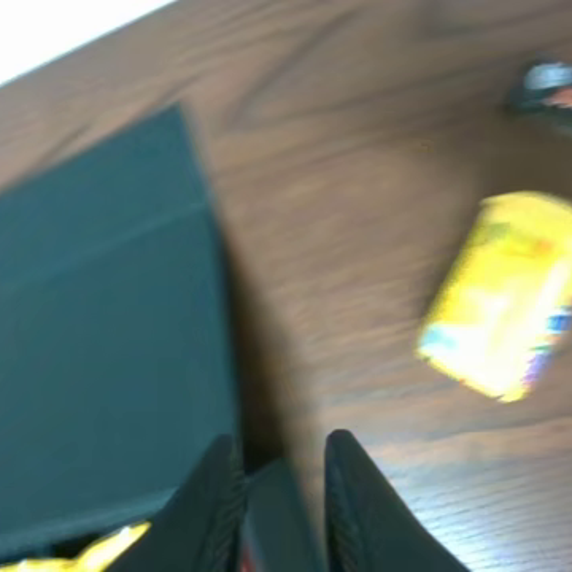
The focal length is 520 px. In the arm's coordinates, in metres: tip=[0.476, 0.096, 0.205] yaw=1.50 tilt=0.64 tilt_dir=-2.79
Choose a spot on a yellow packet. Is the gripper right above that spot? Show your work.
Yellow packet: at (537, 248)
Spot straight below the gripper: (386, 396)
Offset right in the image ≈ 0.075 m
Offset up in the image ≈ 0.071 m
Image right, in the arm's axes = (cos(yaw), sin(yaw)) = (cos(1.50), sin(1.50)) = (0.071, 0.997)
Image up, in the arm's axes = (-sin(yaw), cos(yaw)) = (-0.997, 0.071)
Move = offset right × image right + offset up × image up = 0.075 × (0.071, 0.997) + 0.071 × (-0.997, 0.071) = (-0.065, 0.080) m
Target = tip + move = (0.476, 0.096) + (-0.065, 0.080) = (0.411, 0.176) m
Length of the move = √((-0.065)² + 0.080²) = 0.103 m
Lined up (within 0.02 m)? 0.103 ≥ 0.02, so no
